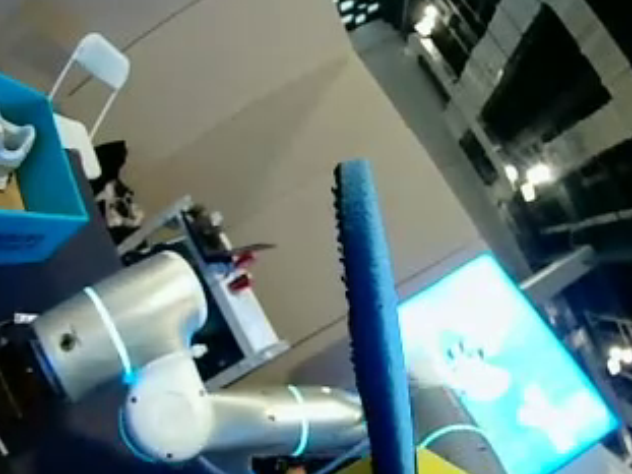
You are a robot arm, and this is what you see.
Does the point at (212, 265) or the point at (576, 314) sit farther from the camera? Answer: the point at (576, 314)
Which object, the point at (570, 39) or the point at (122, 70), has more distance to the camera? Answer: the point at (570, 39)
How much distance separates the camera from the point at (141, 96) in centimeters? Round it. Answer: around 241 cm
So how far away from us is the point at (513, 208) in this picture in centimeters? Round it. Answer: around 767 cm
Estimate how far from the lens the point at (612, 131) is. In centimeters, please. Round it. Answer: around 476 cm
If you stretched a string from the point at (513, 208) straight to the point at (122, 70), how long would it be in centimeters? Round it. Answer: around 754 cm
